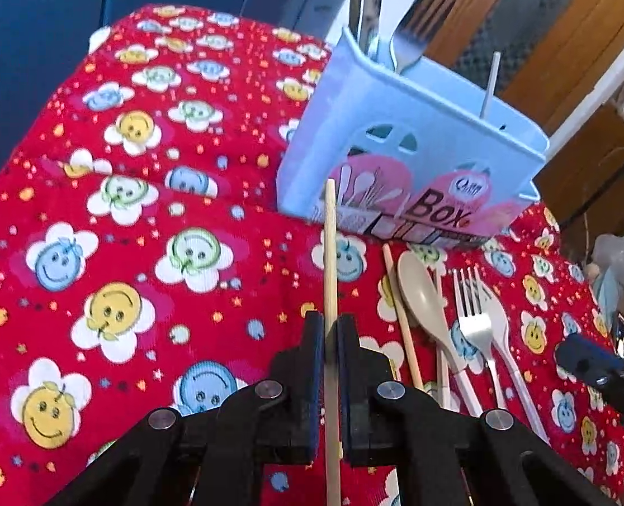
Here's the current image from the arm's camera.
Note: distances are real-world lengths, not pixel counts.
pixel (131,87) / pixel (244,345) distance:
21.4 cm
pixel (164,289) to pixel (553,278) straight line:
35.2 cm
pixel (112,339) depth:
13.4 cm
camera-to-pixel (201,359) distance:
14.7 cm
